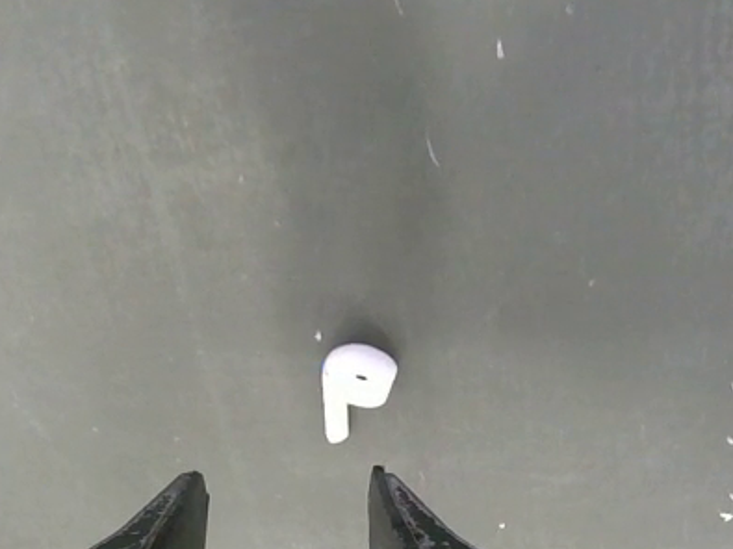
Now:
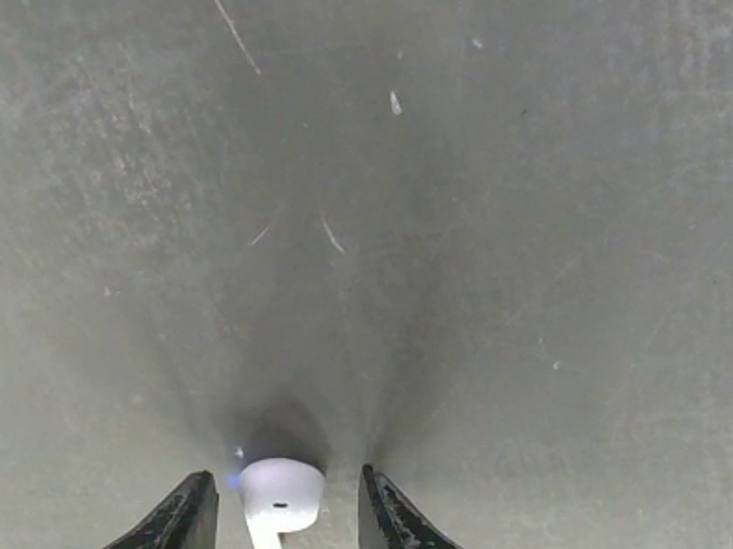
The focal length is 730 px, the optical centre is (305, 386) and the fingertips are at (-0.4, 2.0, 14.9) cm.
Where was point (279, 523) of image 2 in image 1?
[356, 396]
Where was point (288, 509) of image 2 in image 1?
[366, 383]
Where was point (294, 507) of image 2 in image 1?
[370, 382]
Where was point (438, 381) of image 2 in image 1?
[496, 286]
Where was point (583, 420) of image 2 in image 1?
[607, 334]
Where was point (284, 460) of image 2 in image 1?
[363, 346]
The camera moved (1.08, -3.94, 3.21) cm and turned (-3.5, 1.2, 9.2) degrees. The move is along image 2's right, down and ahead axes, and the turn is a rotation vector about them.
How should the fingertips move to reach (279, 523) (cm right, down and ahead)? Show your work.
In image 1: (356, 396)
Lens distortion: small
With the camera's turn undone = (356, 396) rotated by (3.5, -1.2, -9.2) degrees = (338, 345)
Parallax in y = 345 - 523 = -178 px
Pixels from centre = 345 - 386 = -41 px
Depth = (focal length × move down - pixels from centre × move ahead) / parallax = (730 × (-3.94) - (-41) × 3.21) / (-178) = (-2876.2 - (-131.61)) / (-178) = -2744.59 / (-178) = 15.4 cm
Right of the camera = (x - centre x) × depth / focal length = (279 - 305) × 15.4 / 730 = -0.5 cm
Down from the camera = (y - centre y) × depth / focal length = (523 - 386) × 15.4 / 730 = 2.9 cm
From the fingertips = (right, down, depth) - fingertips = (-0.5, 2.9, 15.4) - (-0.4, 2.0, 14.9) = (-0.1, 0.9, 0.5) cm
Between the fingers? yes
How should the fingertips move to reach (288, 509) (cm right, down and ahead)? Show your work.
In image 1: (366, 383)
Lens distortion: small
With the camera's turn undone = (366, 383) rotated by (3.5, -1.2, -9.2) degrees = (346, 330)
Parallax in y = 330 - 509 = -179 px
Pixels from centre = 330 - 386 = -56 px
Depth = (focal length × move down - pixels from centre × move ahead) / parallax = (730 × (-3.94) - (-56) × 3.21) / (-179) = (-2876.2 - (-179.76)) / (-179) = -2696.44 / (-179) = 15.1 cm
Right of the camera = (x - centre x) × depth / focal length = (288 - 305) × 15.1 / 730 = -0.4 cm
Down from the camera = (y - centre y) × depth / focal length = (509 - 386) × 15.1 / 730 = 2.5 cm
From the fingertips = (right, down, depth) - fingertips = (-0.4, 2.5, 15.1) - (-0.4, 2.0, 14.9) = (0.0, 0.5, 0.2) cm
Between the fingers? yes
